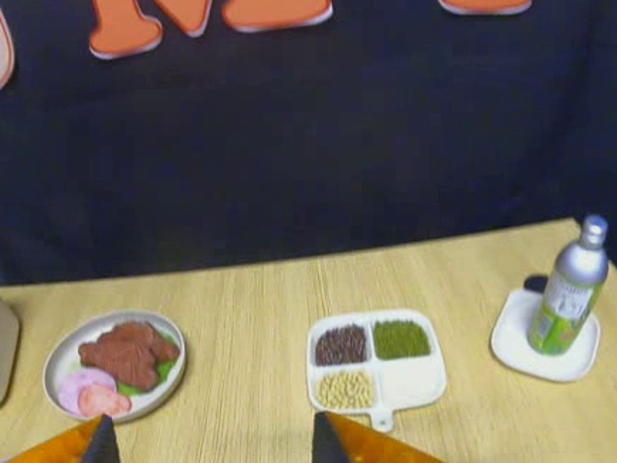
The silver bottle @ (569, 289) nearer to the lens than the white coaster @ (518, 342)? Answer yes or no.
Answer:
Yes
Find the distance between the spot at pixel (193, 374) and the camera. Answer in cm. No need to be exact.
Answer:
54 cm
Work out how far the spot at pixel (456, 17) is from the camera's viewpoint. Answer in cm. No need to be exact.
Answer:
55 cm
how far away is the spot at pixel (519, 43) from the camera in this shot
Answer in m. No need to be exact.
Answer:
0.57 m
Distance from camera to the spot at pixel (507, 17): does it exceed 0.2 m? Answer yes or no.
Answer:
Yes
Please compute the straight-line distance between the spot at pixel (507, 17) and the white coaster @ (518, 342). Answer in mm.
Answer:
489 mm
